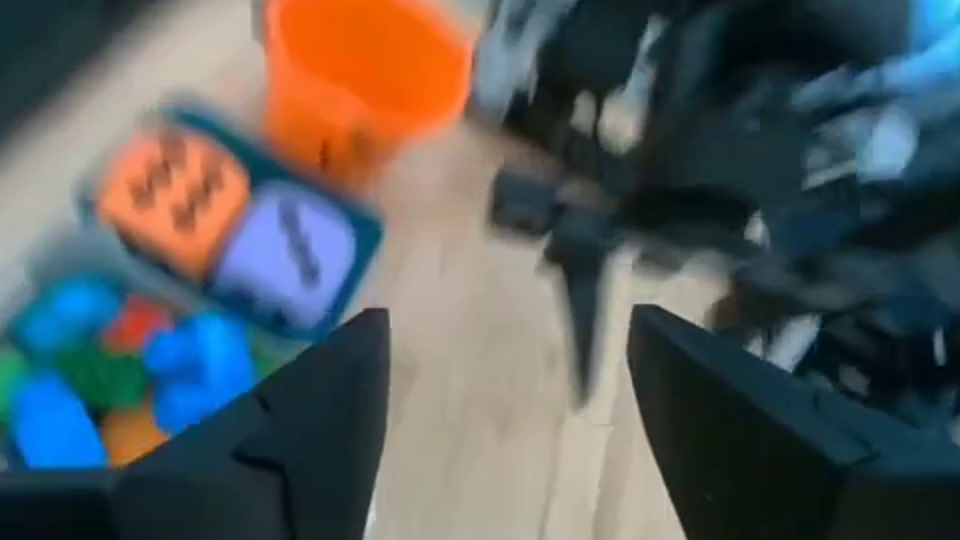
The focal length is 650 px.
Query: Which sideways direction is away from the orange die at (175,181) for the gripper, left or right?
Result: Right
Query: The camera is staying still. Which way should the purple die at (287,259) move so it's centred from side to side in the photo?
Result: Right
Query: Is 400 mm of forward travel enough to carry the fingertips beyond the point where they line up with the orange die at (175,181)? (Y/N)
Result: Y
Query: Hey, if I nudge the gripper 150 mm forward, are the fingertips going to end up past the purple die at (287,259)? (Y/N)
Result: N
